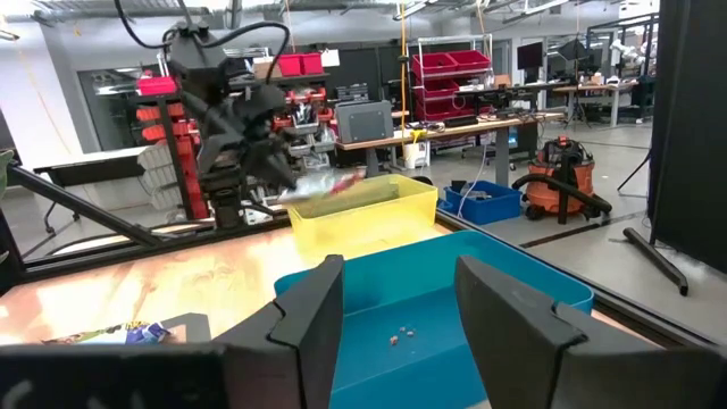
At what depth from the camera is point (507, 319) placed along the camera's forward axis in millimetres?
75

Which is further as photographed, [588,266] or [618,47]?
[618,47]

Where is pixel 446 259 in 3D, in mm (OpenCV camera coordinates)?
(103, 67, 463)

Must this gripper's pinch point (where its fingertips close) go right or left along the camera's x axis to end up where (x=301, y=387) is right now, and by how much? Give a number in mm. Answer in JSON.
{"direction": "left", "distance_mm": 21}

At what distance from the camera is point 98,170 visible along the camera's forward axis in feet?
12.889

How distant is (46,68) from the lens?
4128mm

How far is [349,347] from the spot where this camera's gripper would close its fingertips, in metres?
0.298

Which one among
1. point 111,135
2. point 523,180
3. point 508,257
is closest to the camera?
point 508,257

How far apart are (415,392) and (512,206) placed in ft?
9.364

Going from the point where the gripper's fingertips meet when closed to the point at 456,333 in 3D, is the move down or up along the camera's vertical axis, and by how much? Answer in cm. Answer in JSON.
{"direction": "down", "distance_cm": 11.3}

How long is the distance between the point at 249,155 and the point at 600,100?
17.815 feet

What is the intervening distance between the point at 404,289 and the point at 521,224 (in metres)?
2.585

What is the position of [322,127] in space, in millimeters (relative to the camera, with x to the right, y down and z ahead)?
(-276, -506, 2387)

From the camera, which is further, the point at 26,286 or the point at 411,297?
the point at 26,286

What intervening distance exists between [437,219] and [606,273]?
5.966ft

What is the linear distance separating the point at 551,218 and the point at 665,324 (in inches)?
108.05

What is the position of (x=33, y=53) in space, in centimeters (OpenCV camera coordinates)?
(-368.9, -169.3, 406.6)

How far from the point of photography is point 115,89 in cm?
434.5

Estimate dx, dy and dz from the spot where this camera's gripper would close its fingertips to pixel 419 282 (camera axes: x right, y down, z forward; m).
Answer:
(0.058, 0.076, 0.348)

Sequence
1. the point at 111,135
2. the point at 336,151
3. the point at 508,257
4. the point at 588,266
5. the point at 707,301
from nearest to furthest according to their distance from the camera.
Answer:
the point at 508,257
the point at 707,301
the point at 588,266
the point at 336,151
the point at 111,135

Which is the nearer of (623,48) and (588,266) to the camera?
(588,266)

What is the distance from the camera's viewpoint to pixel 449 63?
3.371m

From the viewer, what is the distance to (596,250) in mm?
2272

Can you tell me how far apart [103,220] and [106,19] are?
4.863 m

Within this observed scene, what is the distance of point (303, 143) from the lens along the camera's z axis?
93.25 inches

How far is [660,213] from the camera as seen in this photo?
7.117 feet

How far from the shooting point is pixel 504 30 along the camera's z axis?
4691 mm
